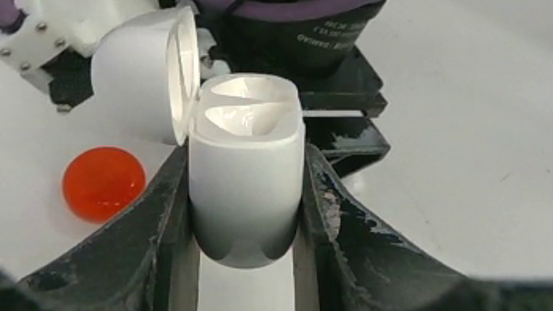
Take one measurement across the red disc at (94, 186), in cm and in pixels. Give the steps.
Real size ≈ 4.7 cm
Edges: (70, 204), (135, 158)
Size in pixels = sqrt((135 - 70)^2 + (204 - 158)^2) = 80 px
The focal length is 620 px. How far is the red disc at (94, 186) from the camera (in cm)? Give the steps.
Depth = focal length * real size / size in pixels = 620 * 4.7 / 80 = 36.4 cm
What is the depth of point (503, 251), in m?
0.380
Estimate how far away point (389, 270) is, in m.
0.077
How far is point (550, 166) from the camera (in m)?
0.433
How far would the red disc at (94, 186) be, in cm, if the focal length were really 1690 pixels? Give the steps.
Depth = focal length * real size / size in pixels = 1690 * 4.7 / 80 = 99.3 cm
